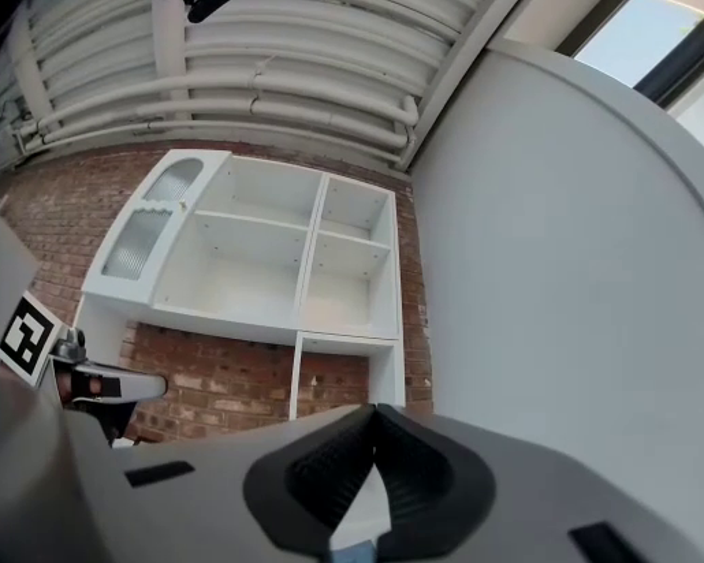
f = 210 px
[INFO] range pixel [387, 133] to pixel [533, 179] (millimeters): 944
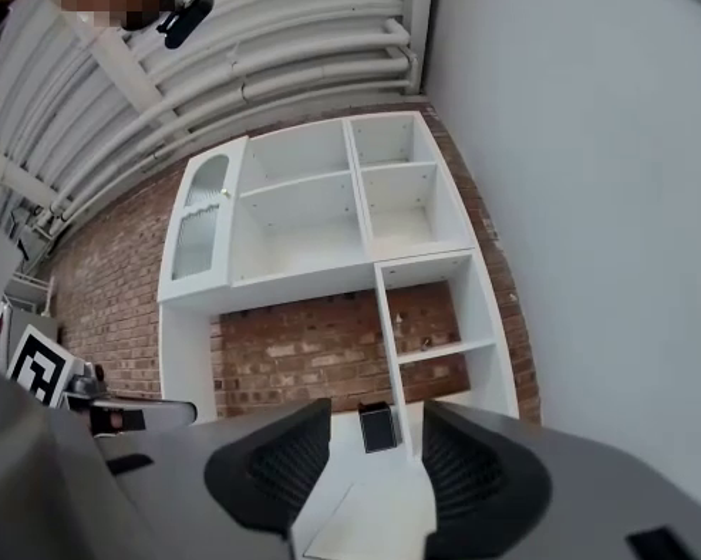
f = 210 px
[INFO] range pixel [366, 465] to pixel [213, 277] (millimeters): 635
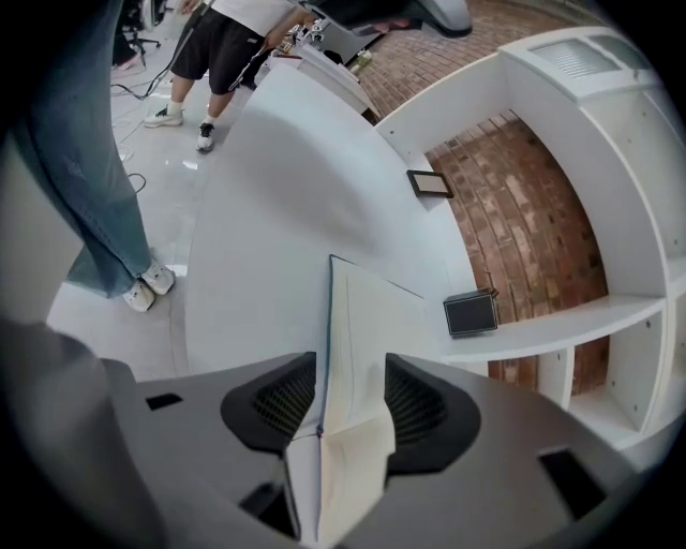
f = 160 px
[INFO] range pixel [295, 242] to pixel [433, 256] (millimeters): 392
